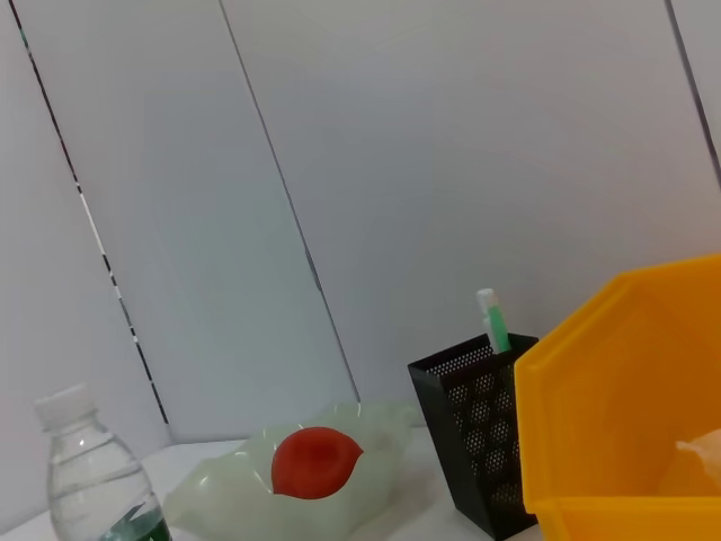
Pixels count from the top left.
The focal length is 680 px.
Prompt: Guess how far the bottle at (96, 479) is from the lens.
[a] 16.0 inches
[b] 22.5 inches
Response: a

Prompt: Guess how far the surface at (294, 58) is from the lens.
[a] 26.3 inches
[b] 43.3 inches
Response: a

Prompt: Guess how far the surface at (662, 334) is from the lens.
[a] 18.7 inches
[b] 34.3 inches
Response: a

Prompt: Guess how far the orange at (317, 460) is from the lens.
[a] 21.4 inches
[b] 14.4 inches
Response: a

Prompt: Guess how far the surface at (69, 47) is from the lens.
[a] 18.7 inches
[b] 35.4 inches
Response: b

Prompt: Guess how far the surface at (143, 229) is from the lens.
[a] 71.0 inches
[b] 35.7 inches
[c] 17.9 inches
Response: b

